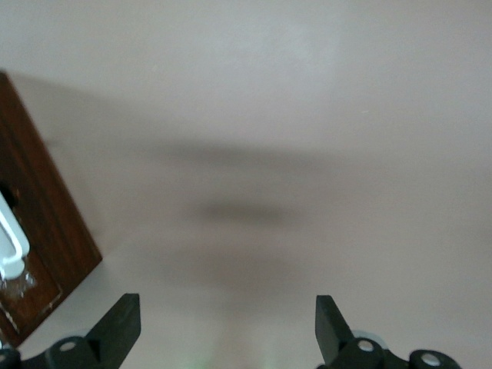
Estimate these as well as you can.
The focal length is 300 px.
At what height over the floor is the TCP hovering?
around 35 centimeters
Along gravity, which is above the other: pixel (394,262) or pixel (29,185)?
pixel (29,185)
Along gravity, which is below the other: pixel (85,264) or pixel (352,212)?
pixel (352,212)
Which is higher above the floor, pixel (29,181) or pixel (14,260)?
pixel (14,260)
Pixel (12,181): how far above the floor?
around 9 centimeters
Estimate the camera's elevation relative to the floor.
around 49 centimeters
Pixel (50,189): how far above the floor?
around 3 centimeters
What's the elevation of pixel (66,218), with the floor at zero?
around 3 centimeters
